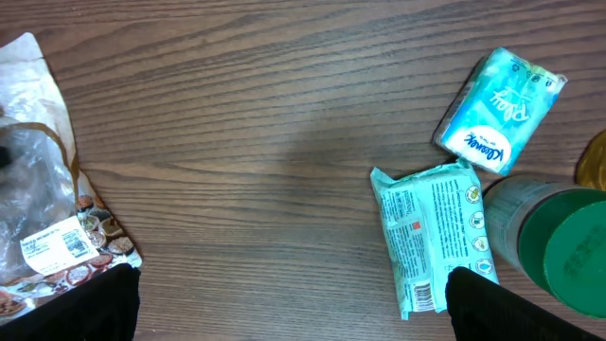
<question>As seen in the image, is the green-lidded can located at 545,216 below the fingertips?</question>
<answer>No.</answer>
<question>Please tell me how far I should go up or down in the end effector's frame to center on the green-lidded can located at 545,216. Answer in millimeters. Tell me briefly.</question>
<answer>Move the gripper 23 millimeters down.</answer>
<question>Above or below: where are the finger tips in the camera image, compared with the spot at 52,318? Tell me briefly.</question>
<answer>The finger tips appear above the spot at 52,318 in the camera image.</answer>
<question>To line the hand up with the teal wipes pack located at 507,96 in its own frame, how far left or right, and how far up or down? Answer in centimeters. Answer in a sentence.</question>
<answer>It's 13.9 centimeters to the right and 3.1 centimeters up in the gripper's frame.</answer>
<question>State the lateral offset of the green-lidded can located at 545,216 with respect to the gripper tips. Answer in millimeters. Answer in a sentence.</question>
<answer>Taken left-right from the claw, the green-lidded can located at 545,216 is located 137 millimeters to the right.</answer>
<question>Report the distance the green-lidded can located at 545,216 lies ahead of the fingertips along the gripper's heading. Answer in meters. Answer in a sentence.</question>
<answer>The green-lidded can located at 545,216 lies ahead of the gripper tips, along the gripper axis, by 0.072 meters.</answer>
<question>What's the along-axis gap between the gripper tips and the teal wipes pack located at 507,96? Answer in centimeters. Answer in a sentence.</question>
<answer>The fingertips would draw even with the teal wipes pack located at 507,96 after a forward move of 13.6 centimeters.</answer>
